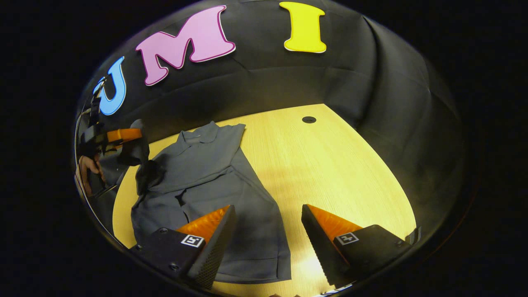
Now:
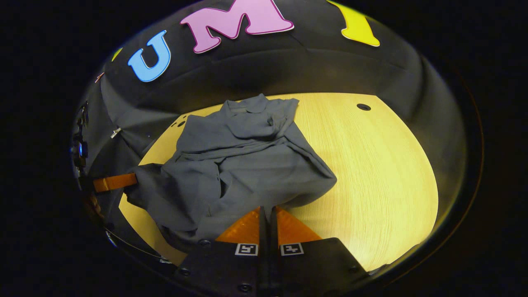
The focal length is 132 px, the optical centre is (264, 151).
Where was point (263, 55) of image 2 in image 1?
[208, 84]
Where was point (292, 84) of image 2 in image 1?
[238, 107]
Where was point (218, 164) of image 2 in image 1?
[179, 197]
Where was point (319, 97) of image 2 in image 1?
[265, 116]
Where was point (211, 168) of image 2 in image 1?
[174, 201]
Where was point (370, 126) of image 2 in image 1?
[313, 138]
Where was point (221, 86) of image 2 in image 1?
[174, 117]
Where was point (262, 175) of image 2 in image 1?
[216, 203]
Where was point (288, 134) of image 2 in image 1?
[234, 162]
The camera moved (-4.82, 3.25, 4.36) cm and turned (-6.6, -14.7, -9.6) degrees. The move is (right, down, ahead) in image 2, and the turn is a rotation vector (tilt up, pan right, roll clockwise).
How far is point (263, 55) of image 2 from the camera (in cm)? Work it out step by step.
Match in image 1: (208, 84)
Lens distortion: too large to triangulate
Estimated depth ≈ 33.8 cm
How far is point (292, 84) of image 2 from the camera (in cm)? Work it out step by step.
Match in image 1: (238, 107)
Lens distortion: too large to triangulate
Estimated depth ≈ 46.0 cm
